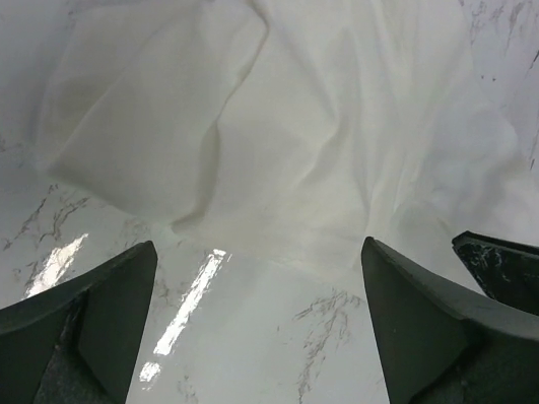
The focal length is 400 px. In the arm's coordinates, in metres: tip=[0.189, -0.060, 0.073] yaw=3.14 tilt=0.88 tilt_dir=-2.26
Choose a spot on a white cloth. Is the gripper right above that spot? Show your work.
White cloth: pixel (285, 110)
Going straight down, the gripper lands at: (188, 221)
Offset right in the image ≈ 0.054 m
Offset up in the image ≈ 0.051 m
Image right, in the arm's axes = (cos(yaw), sin(yaw)) = (cos(3.14), sin(3.14)) = (-1.000, 0.002)
Image up, in the arm's axes = (-sin(yaw), cos(yaw)) = (-0.002, -1.000)
Move = offset right × image right + offset up × image up = 0.054 × (-1.000, 0.002) + 0.051 × (-0.002, -1.000) = (-0.054, -0.051) m
Goal = tip + move = (0.189, -0.060) + (-0.054, -0.051) = (0.135, -0.111) m
Distance to move = √((-0.054)² + (-0.051)²) = 0.074 m
Lined up (within 0.02 m)? 0.074 ≥ 0.02, so no
